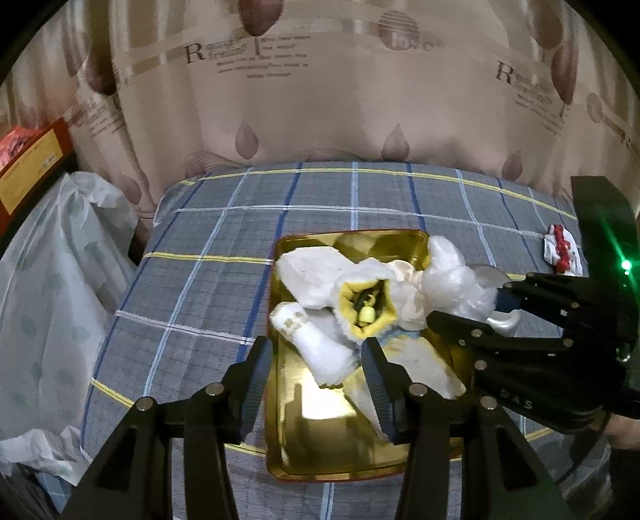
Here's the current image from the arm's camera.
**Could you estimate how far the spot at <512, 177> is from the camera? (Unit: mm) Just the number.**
382

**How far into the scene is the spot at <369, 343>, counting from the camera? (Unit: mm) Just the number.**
113

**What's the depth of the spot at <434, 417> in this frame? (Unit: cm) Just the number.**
6.1

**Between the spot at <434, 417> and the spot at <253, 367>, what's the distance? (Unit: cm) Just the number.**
7.0

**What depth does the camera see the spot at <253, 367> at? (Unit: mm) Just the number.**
92

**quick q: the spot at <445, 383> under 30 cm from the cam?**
yes

